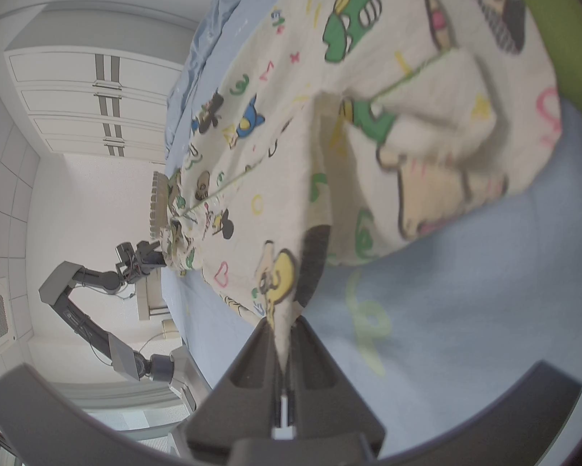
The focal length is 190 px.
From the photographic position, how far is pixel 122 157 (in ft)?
5.53

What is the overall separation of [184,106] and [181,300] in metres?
0.78

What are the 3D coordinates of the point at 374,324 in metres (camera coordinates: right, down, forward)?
(0.040, 0.043, 0.081)

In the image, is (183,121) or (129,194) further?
(129,194)

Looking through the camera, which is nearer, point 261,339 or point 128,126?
point 261,339

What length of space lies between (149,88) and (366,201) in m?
1.71

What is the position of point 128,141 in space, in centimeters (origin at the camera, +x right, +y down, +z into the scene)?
(-171.0, -95.0, 141.5)

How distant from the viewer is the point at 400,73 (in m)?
0.05

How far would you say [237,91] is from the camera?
152 mm

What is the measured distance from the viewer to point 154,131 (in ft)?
4.61

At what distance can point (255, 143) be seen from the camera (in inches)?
5.80

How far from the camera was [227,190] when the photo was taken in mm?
185

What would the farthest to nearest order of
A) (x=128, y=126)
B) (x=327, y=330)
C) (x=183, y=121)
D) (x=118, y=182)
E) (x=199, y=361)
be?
(x=118, y=182) → (x=128, y=126) → (x=183, y=121) → (x=199, y=361) → (x=327, y=330)

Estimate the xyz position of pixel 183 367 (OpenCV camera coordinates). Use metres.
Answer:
(-0.286, 0.375, 0.404)

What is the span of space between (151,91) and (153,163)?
1329 millimetres

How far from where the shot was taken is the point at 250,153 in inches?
6.00

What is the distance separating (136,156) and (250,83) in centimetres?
254.0

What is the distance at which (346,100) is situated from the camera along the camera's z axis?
0.07 meters

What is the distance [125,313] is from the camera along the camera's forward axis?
215.8cm

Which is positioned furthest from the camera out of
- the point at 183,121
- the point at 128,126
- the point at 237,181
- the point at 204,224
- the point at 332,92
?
the point at 128,126

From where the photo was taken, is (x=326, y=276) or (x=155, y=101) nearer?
(x=326, y=276)

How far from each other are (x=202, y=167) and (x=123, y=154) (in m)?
2.51

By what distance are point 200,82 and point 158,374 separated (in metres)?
0.86
